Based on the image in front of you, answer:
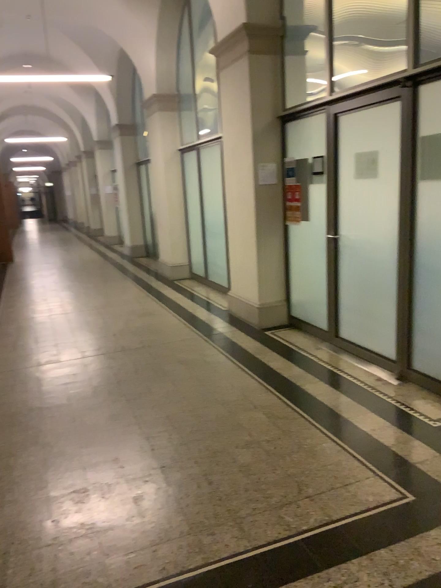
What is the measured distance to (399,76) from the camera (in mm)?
3299

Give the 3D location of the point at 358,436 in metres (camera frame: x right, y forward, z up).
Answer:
(0.83, 2.93, -0.89)

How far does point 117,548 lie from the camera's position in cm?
213

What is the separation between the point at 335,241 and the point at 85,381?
2414 mm

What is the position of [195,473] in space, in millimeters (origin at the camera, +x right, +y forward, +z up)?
(-132, 2656, -1007)

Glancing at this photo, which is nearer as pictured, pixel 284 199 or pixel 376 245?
pixel 376 245

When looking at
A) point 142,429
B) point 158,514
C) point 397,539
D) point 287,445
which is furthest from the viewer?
point 142,429

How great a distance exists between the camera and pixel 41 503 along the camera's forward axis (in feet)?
8.12

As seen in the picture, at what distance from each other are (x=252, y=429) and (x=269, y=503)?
75 centimetres

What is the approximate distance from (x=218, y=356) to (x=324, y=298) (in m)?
1.10

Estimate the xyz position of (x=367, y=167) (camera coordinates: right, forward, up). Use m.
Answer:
(1.13, 3.75, 0.92)

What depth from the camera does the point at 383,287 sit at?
3.71 metres

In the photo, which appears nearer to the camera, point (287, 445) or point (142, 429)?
point (287, 445)

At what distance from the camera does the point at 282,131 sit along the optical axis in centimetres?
487

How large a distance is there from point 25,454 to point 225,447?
1.20m

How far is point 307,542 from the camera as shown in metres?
2.11

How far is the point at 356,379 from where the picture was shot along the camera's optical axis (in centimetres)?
376

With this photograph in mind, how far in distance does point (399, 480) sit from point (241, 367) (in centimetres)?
186

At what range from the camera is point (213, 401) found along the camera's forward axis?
353cm

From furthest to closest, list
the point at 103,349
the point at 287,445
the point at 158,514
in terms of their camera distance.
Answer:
the point at 103,349 > the point at 287,445 > the point at 158,514

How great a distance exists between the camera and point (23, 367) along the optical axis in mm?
4398

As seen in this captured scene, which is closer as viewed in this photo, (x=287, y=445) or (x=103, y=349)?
(x=287, y=445)

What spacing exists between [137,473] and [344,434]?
1.25 m
